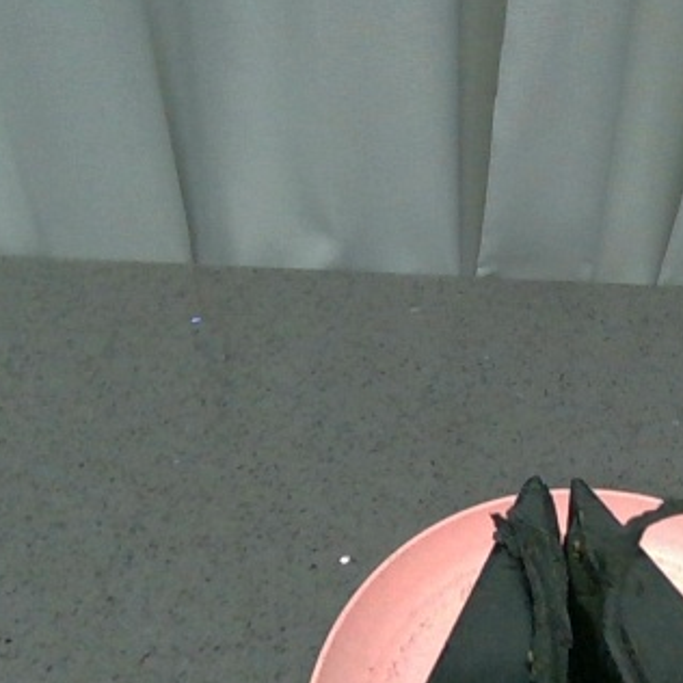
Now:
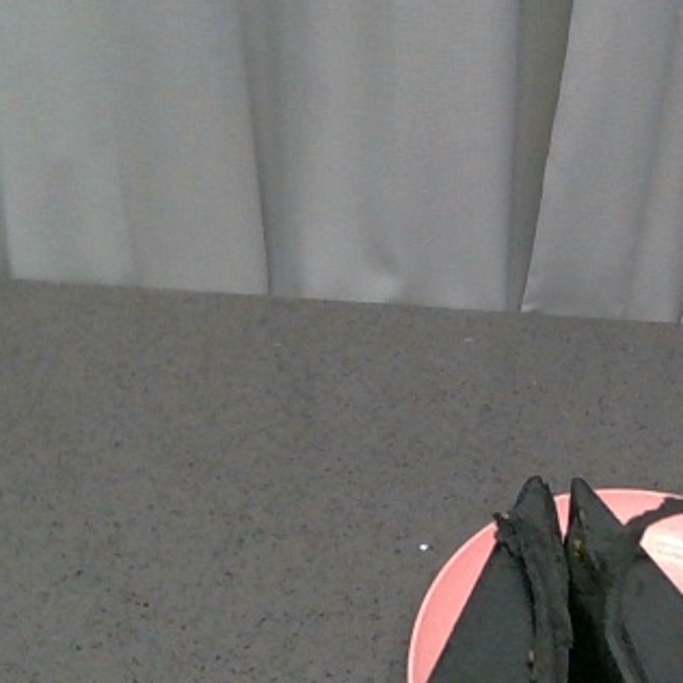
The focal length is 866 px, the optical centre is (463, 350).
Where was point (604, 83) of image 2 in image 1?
[558, 7]
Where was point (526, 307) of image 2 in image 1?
[481, 271]
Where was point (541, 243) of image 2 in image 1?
[495, 197]
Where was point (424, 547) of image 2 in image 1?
[345, 560]
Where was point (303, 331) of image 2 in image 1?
[227, 304]
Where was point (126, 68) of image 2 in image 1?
[2, 2]
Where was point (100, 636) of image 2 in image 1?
out of view
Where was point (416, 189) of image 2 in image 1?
[348, 138]
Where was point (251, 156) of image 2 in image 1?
[159, 104]
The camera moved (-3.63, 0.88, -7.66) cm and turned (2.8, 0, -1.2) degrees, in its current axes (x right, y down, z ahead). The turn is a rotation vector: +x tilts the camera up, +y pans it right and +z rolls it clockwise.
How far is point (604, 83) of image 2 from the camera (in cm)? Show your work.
In image 1: (558, 7)
Lens distortion: small
Without the rotation = (558, 7) rotated by (-2.8, 0, 1.2) degrees = (563, 57)
Parallax in x = 563 − 604 = -41 px
Pixels from centre = 563 − 463 = 100 px
Depth = (focal length × move right − pixels from centre × move ahead) / parallax = (866 × (-3.63) − 100 × (-7.66)) / (-41) = (-3143.58 − (-766)) / (-41) = -2377.58 / (-41) = 58.0 cm
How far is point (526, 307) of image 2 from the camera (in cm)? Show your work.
In image 1: (481, 271)
Lens distortion: small
Without the rotation = (481, 271) rotated by (-2.8, 0, 1.2) degrees = (482, 314)
Parallax in x = 482 − 526 = -44 px
Pixels from centre = 482 − 463 = 19 px
Depth = (focal length × move right − pixels from centre × move ahead) / parallax = (866 × (-3.63) − 19 × (-7.66)) / (-44) = (-3143.58 − (-145.54)) / (-44) = -2998.04 / (-44) = 68.1 cm
